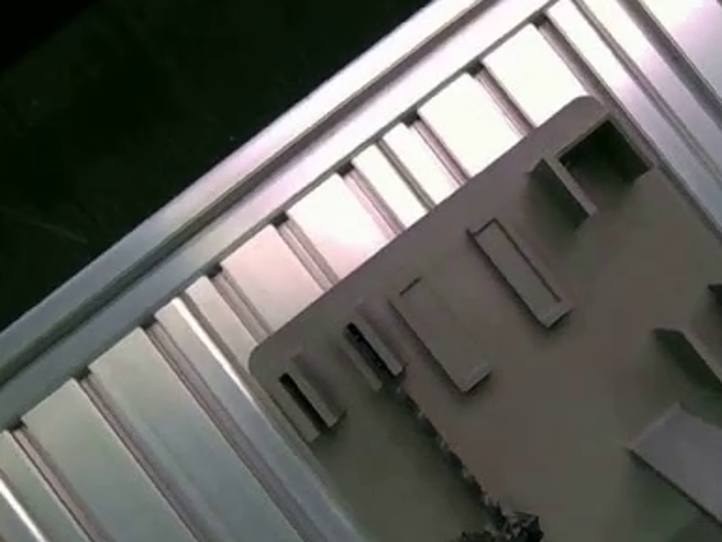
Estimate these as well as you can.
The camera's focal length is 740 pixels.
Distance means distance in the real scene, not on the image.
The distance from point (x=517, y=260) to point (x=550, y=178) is 41 millimeters.
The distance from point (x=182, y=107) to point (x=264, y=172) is 898 millimeters.
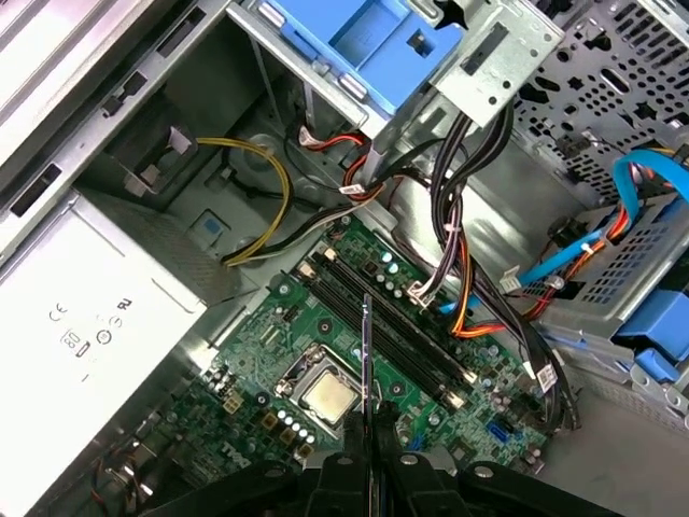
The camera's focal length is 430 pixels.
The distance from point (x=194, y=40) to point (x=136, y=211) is 104 millimeters.
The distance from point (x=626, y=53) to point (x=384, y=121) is 148 millimeters.
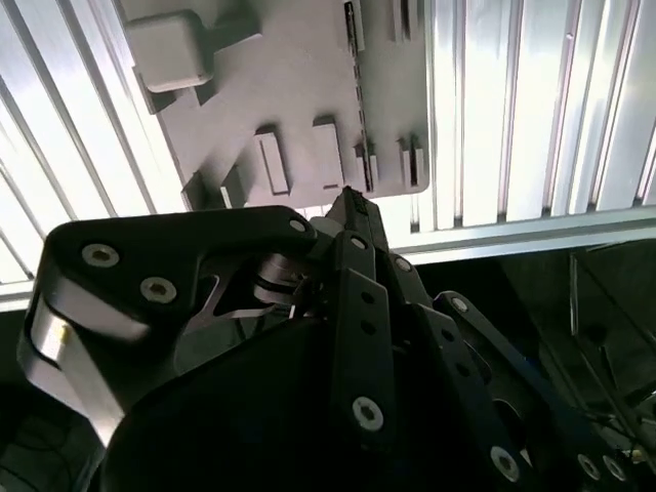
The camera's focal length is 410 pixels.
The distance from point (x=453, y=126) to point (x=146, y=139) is 256 millimeters.
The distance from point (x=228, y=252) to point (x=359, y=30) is 227 millimeters.
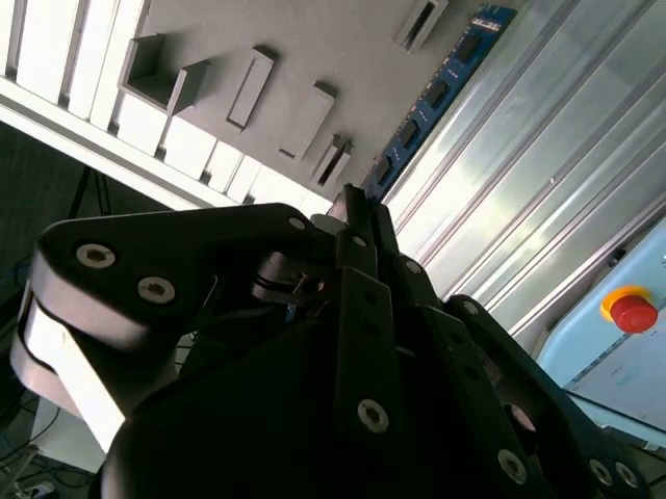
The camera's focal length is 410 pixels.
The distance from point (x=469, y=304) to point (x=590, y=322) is 283 millimeters.
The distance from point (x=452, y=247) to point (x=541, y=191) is 83 millimeters.
